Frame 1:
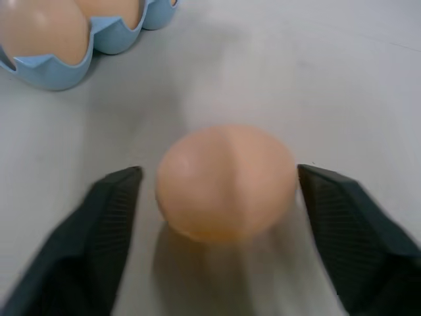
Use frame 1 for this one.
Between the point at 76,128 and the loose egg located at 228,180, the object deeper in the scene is the point at 76,128.
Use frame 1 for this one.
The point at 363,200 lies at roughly 3 in from the camera.
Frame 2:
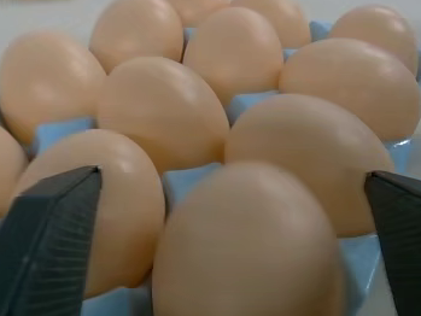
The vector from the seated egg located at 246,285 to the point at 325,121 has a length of 2 in.
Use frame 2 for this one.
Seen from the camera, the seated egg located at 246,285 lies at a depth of 3 in.
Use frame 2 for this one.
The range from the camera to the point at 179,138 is 6 in.
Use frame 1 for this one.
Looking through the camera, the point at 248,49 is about 7 in away.
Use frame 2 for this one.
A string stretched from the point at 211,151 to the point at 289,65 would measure 2 in.
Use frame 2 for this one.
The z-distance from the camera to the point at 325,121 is 5 in.
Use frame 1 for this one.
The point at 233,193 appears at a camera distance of 3 in.
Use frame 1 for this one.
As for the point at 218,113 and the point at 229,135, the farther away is the point at 218,113.
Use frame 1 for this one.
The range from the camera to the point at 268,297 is 3 in.
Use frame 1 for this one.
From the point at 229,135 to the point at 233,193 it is 1 in.
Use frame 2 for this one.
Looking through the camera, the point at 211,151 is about 6 in away.
